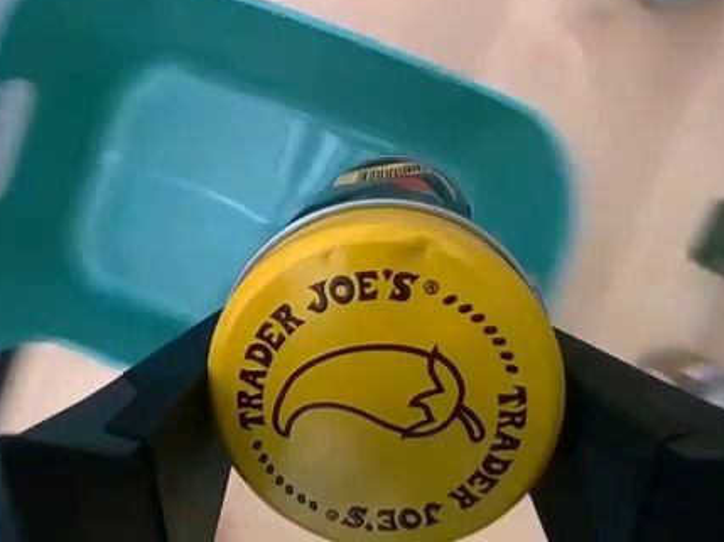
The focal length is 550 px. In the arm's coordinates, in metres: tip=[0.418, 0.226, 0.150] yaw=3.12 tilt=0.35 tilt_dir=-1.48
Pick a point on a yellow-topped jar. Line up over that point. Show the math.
Yellow-topped jar: pixel (383, 372)
Where the gripper would land: (366, 338)
Gap right in the picture ~ 0.000 m
Gap up in the picture ~ 0.003 m
Picture right, in the arm's axes = (cos(yaw), sin(yaw)) = (cos(3.12), sin(3.12)) = (-1.000, 0.022)
Picture up, in the arm's axes = (-sin(yaw), cos(yaw)) = (-0.022, -1.000)
Move = gap right * picture right + gap up * picture up = 0.000 * (-1.000, 0.022) + 0.003 * (-0.022, -1.000) = (0.000, -0.003) m
New position = tip + move = (0.418, 0.226) + (0.000, -0.003) = (0.418, 0.223) m
Distance to move = sqrt(0.000**2 + (-0.003)**2) = 0.003 m
Lined up before the move (within 0.02 m)? 0.003 < 0.02, so yes
